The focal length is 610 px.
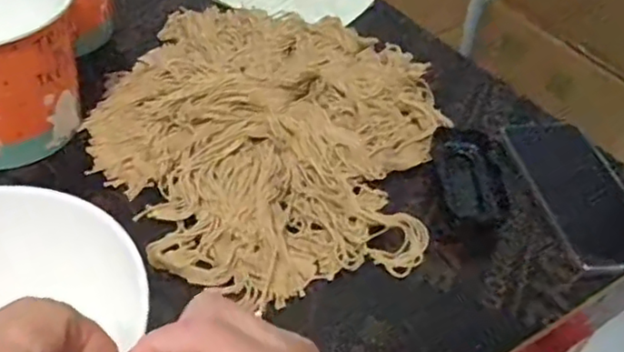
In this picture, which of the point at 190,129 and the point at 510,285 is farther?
the point at 190,129

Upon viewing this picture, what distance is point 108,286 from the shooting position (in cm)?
30.2

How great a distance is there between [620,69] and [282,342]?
1251 mm

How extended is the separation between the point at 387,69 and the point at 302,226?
20.2 centimetres

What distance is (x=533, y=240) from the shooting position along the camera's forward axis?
50.4cm

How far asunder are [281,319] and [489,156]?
24.8cm

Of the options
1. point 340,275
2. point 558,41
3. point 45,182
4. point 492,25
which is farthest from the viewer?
point 492,25

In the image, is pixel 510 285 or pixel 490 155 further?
pixel 490 155

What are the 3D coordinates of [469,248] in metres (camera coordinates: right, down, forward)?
(0.125, 0.058, 0.502)

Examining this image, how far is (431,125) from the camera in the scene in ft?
1.87

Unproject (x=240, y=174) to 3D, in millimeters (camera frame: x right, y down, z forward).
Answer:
(-58, -2, 485)

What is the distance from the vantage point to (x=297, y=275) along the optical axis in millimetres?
457

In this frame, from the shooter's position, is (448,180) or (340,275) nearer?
(340,275)

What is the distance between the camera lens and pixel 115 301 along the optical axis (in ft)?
0.97

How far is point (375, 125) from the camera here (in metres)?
0.56

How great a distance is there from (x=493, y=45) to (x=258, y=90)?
119.0 centimetres

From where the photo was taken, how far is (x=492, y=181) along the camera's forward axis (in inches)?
21.40

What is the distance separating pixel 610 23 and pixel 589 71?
0.12m

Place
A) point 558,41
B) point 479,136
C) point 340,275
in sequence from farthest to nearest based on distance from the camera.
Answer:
point 558,41 → point 479,136 → point 340,275

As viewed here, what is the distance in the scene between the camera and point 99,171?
52.4 centimetres

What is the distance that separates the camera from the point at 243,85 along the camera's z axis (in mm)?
540

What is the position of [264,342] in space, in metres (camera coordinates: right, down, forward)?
(-0.020, 0.069, 0.255)

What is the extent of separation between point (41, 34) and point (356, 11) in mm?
391
